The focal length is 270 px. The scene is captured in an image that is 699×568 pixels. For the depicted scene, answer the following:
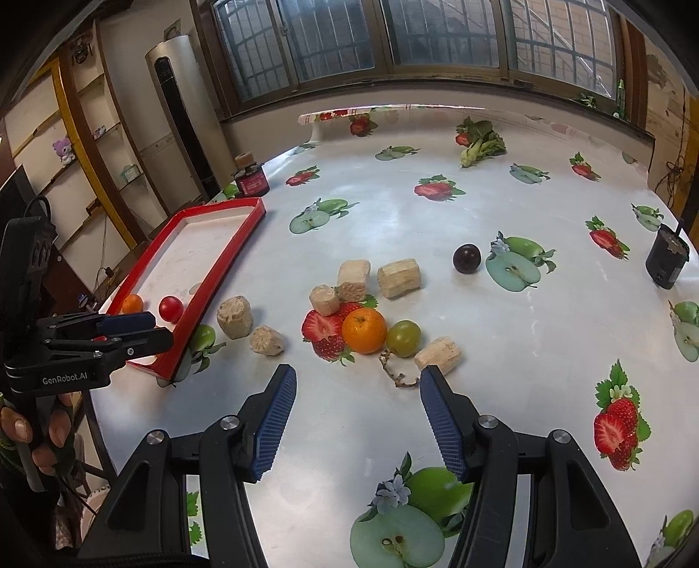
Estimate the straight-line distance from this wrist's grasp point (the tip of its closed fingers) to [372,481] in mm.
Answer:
82

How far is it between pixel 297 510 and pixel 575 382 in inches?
8.84

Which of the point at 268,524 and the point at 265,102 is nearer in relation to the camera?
the point at 268,524

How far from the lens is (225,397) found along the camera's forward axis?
203mm

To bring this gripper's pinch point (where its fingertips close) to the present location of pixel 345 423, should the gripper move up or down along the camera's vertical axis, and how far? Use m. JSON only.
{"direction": "down", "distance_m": 0.050}

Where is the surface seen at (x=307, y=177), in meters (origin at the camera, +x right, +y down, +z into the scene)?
(-0.093, -0.238, 0.475)

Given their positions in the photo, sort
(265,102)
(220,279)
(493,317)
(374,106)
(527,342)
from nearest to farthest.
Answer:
1. (527,342)
2. (493,317)
3. (220,279)
4. (374,106)
5. (265,102)

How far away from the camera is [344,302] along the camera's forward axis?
0.248 meters

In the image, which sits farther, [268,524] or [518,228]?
[518,228]

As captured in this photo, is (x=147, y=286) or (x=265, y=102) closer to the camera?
(x=147, y=286)

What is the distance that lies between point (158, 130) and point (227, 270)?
7.193 feet

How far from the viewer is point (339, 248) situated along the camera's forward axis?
11.89 inches

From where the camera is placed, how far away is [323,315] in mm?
241

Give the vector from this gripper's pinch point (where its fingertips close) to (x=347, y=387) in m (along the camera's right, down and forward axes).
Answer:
(-0.007, 0.028, 0.064)

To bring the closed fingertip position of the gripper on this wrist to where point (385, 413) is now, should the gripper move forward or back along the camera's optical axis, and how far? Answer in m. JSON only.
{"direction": "forward", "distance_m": 0.046}

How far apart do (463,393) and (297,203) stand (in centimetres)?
36.3

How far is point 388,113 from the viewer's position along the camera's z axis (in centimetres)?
51.9

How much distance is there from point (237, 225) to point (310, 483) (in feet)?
1.226

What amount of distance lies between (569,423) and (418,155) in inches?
19.53

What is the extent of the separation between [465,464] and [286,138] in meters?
1.968

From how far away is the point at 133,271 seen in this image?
32.8cm

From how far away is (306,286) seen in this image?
27.2cm

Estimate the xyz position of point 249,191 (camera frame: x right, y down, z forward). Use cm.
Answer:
(-19.9, -20.4, 44.7)

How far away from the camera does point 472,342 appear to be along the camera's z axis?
197 millimetres

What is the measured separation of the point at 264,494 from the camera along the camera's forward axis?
145mm

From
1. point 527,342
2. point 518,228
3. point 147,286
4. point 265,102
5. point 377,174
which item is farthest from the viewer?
point 265,102

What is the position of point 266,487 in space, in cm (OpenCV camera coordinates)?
(-6.4, 13.2, 15.0)
